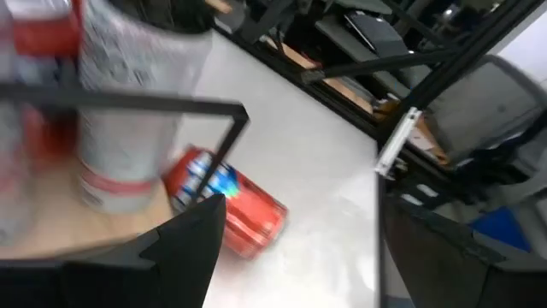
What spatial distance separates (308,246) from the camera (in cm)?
34.1

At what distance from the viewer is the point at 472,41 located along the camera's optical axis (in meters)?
0.468

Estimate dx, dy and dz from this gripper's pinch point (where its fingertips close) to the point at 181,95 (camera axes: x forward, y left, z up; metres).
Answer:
(0.036, 0.060, 0.051)

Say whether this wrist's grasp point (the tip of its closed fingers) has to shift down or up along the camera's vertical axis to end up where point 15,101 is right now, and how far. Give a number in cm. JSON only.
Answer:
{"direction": "up", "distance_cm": 3.7}

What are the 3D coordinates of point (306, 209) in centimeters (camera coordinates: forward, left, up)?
(38.0, -4.2, -7.2)

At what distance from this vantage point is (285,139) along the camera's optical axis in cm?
46.0

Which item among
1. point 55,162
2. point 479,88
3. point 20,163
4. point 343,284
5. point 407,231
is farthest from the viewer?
point 479,88

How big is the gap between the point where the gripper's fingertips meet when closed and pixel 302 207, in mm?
276

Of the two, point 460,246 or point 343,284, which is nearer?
point 460,246

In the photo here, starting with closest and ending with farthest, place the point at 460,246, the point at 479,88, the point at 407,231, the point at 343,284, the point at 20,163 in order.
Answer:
the point at 460,246
the point at 407,231
the point at 20,163
the point at 343,284
the point at 479,88

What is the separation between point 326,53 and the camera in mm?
854

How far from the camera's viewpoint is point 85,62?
12.9cm

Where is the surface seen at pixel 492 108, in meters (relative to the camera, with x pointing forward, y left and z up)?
(2.377, -1.883, 0.421)

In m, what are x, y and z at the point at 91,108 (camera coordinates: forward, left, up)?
(0.101, 0.068, 0.018)

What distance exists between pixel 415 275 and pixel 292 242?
25.9cm

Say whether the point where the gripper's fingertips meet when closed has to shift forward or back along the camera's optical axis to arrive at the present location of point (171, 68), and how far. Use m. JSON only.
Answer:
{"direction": "forward", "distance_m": 0.018}

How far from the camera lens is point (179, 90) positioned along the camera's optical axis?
0.463 ft

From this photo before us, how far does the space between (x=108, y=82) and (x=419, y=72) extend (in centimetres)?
83.3

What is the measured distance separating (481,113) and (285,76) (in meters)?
2.587

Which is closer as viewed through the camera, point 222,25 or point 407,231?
point 407,231

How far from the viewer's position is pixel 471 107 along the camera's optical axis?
2477mm

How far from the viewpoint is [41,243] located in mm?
175

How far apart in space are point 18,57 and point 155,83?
0.069m

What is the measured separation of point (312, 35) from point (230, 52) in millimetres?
411

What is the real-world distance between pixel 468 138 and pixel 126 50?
9.917 feet

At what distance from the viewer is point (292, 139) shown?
1.535ft

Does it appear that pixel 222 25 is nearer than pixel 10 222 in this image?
No
